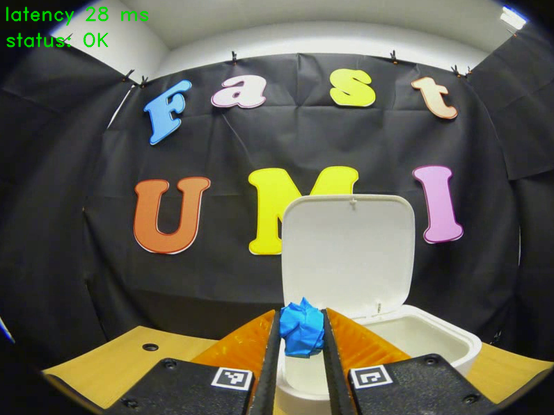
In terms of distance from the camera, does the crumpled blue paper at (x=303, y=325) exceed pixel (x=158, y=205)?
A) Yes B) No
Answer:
B) No
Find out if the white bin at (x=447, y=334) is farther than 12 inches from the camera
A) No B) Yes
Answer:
A) No
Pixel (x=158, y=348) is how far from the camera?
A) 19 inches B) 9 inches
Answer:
A) 19 inches
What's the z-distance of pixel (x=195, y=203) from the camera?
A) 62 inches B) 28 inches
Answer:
B) 28 inches
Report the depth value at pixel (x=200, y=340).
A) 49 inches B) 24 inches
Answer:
B) 24 inches
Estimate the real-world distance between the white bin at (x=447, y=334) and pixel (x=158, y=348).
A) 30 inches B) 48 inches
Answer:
A) 30 inches
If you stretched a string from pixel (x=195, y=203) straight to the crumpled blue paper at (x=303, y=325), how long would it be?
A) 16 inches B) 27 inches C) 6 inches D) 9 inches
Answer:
B) 27 inches
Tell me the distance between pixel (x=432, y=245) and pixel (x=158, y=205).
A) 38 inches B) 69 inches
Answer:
A) 38 inches
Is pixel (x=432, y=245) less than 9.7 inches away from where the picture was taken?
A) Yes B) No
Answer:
B) No
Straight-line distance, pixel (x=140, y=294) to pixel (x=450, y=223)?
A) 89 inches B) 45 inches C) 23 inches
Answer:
B) 45 inches
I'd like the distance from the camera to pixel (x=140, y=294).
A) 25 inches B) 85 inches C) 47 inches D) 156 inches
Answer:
A) 25 inches
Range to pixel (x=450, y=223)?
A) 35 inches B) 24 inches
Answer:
B) 24 inches
